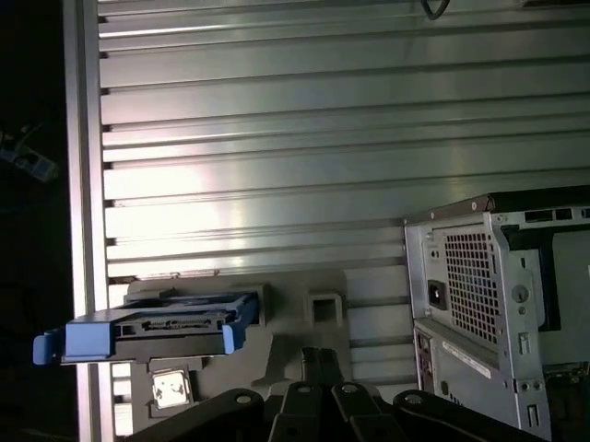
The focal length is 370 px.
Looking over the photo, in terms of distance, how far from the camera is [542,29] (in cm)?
38.5

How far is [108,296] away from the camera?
1.216ft

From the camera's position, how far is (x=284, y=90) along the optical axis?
0.38 m

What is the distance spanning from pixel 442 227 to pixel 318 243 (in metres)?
0.12

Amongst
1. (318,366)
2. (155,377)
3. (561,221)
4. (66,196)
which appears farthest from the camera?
(66,196)

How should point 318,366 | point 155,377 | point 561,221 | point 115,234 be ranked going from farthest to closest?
point 115,234 > point 155,377 > point 561,221 > point 318,366

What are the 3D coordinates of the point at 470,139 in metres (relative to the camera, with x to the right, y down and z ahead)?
(0.184, -0.090, 0.379)

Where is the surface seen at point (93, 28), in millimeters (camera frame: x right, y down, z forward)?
(-215, -212, 385)

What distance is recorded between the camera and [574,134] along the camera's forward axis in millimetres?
379

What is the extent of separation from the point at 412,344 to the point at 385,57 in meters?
0.30

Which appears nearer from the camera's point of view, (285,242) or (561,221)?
(561,221)

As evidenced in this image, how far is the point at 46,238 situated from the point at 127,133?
1.04 m

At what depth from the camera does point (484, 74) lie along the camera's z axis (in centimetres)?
38.2

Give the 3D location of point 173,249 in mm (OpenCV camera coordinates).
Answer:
(-124, 24, 373)

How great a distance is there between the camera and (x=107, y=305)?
0.37m

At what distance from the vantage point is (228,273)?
37.2 centimetres

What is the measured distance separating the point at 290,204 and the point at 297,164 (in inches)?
1.68

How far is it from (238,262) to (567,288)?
270 millimetres

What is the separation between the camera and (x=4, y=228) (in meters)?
1.19

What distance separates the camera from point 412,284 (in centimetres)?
36.0

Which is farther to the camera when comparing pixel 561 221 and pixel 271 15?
pixel 271 15

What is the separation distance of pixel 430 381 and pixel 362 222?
0.16 m

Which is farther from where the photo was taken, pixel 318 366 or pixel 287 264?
pixel 287 264
